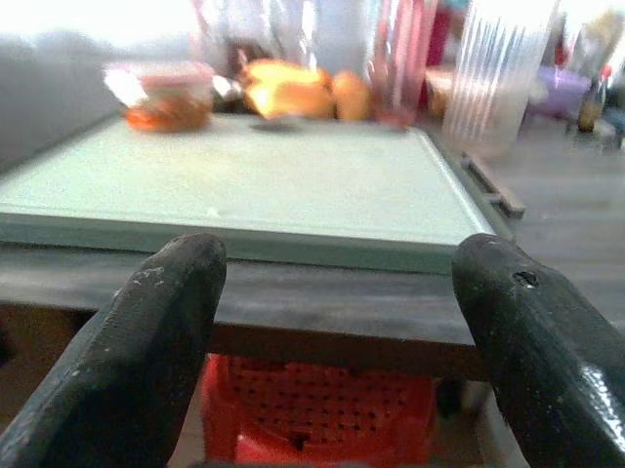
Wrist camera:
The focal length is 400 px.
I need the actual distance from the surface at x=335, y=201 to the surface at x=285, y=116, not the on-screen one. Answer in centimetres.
roughly 25.2 cm
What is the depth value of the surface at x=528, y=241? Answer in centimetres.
roughly 32.7 cm
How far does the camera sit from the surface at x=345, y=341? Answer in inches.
roughly 9.4 in
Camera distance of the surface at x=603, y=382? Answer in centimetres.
roughly 5.5 cm
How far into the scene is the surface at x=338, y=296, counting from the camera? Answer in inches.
roughly 9.9 in
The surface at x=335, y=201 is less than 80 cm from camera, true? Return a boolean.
true
